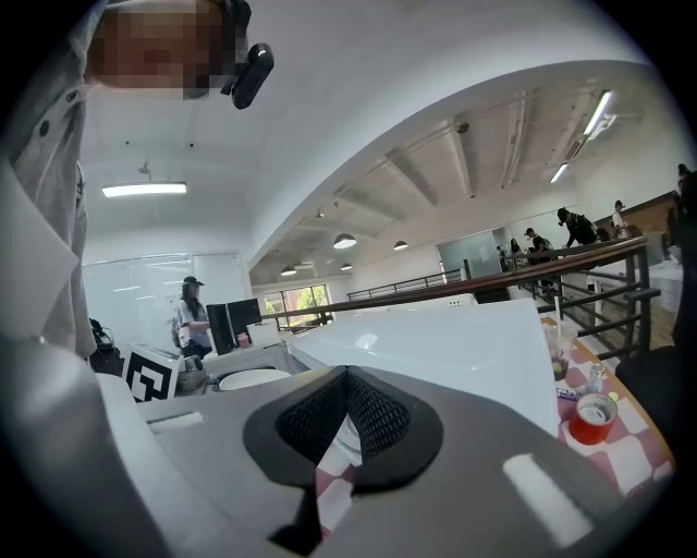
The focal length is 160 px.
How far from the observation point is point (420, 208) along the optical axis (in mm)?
5078

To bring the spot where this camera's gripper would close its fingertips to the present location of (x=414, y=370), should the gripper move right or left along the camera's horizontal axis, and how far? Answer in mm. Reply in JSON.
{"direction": "right", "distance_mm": 66}

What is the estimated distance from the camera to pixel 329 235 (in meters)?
5.964

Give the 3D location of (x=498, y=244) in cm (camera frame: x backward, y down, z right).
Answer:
(-385.3, -113.5, 443.6)

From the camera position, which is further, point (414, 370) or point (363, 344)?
point (363, 344)

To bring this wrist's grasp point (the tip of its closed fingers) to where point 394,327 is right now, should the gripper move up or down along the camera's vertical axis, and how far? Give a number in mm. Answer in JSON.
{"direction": "down", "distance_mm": 29}

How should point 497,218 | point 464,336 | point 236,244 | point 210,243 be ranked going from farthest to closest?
point 497,218, point 236,244, point 210,243, point 464,336

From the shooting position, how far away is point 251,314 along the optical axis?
164.9 cm

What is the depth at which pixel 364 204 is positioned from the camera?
14.268ft

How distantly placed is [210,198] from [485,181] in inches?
267.48

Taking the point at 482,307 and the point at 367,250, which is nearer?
the point at 482,307

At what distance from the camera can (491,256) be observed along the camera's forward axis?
403.2 centimetres

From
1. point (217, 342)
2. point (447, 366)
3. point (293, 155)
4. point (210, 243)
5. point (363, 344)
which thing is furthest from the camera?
point (210, 243)

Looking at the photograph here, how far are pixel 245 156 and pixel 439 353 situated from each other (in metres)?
3.541

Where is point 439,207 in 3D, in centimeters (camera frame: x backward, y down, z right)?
(-467.3, -243.3, 291.5)

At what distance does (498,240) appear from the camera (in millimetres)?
3829

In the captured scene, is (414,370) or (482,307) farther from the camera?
(482,307)

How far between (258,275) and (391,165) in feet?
15.625

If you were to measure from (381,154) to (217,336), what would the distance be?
2.058 m

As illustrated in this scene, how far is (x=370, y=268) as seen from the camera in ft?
20.169

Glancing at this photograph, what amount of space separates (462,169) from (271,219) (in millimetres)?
4452

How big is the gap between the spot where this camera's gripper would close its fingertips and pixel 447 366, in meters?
0.095

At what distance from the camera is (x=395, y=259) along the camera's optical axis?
18.569ft

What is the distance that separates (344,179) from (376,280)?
4.901 metres

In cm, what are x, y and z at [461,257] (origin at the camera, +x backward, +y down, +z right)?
(-467.4, -80.4, 359.7)

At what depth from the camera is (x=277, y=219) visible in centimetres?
210.1

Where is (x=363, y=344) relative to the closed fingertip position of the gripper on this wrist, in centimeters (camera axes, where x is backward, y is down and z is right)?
(-12.7, 3.9, 2.7)
